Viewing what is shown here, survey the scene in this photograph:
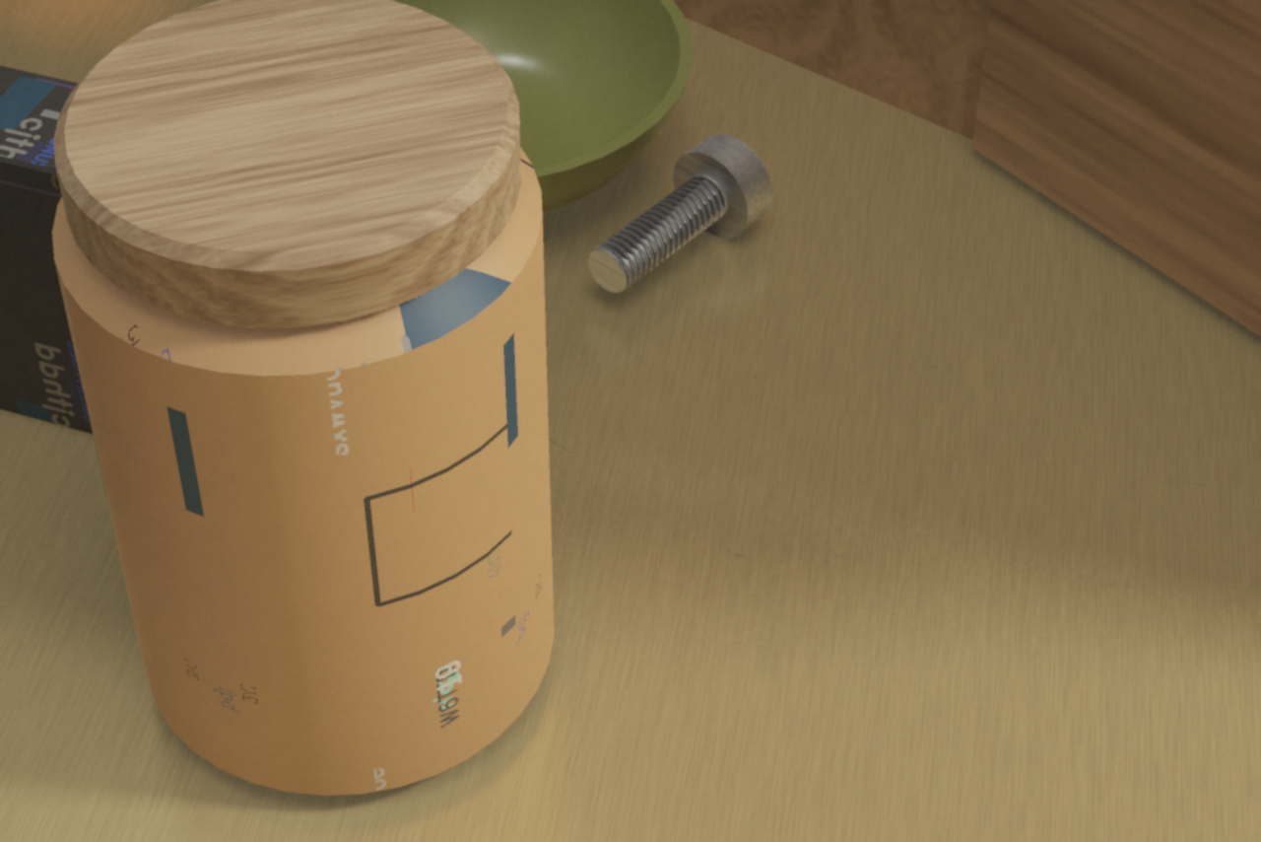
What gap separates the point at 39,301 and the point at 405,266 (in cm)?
15.4

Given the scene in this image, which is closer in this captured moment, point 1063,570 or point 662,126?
point 1063,570

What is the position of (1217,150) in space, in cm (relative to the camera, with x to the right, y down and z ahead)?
(12.8, -5.9, 50.1)

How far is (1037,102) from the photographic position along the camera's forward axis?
54.0 centimetres

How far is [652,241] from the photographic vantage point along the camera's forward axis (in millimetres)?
521

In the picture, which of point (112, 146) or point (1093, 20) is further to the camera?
point (1093, 20)

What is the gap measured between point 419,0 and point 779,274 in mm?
126

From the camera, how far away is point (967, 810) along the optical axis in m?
0.424

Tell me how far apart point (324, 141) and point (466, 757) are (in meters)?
0.127

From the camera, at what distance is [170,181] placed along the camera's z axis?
1.144 ft

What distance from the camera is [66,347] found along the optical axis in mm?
478

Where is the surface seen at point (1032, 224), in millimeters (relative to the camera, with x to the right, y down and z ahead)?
(97, -47, 550)

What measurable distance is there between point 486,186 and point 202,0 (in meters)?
0.293

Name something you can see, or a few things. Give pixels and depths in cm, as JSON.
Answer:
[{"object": "bolt", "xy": [697, 204], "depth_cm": 53.0}]

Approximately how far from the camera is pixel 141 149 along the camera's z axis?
355 mm

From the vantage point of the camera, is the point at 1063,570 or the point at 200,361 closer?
the point at 200,361

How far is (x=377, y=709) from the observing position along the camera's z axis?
40.4 cm

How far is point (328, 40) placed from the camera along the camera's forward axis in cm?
37.6
